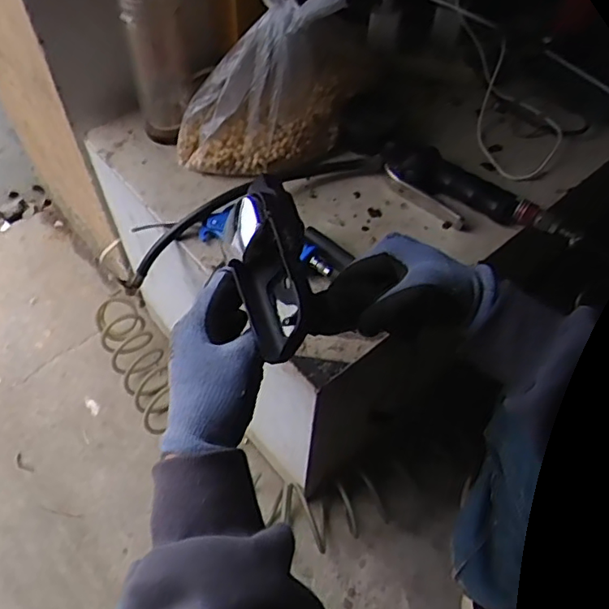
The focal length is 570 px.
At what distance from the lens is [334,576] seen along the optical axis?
34.52 inches

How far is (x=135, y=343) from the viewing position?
984 millimetres

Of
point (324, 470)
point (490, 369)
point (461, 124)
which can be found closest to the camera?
point (490, 369)

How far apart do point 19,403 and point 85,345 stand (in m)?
0.144

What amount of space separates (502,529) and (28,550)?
2.240 feet

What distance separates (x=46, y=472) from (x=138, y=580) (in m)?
0.677

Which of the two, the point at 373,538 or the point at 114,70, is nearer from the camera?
the point at 114,70

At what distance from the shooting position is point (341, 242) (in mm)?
633

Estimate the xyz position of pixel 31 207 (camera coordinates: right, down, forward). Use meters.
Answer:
(-0.584, -0.207, 1.226)

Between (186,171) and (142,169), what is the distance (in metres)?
0.052

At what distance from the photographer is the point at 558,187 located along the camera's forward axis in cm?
67.5

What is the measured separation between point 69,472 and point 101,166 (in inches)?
19.87

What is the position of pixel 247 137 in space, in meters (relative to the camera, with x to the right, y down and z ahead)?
(-0.066, -0.194, 0.666)

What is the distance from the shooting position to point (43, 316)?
41.99 inches

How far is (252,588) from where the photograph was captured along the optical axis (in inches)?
12.85

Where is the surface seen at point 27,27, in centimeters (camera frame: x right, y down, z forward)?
(-30.0, -30.0, 62.1)

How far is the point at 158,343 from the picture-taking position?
0.990 metres

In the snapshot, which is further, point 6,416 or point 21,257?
point 21,257

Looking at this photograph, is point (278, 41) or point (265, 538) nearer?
point (265, 538)

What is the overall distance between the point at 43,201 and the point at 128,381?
0.504 metres

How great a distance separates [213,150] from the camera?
670 millimetres

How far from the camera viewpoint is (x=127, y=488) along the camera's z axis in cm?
91.3

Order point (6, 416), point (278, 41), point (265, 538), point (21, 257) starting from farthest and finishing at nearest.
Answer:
point (21, 257)
point (6, 416)
point (278, 41)
point (265, 538)
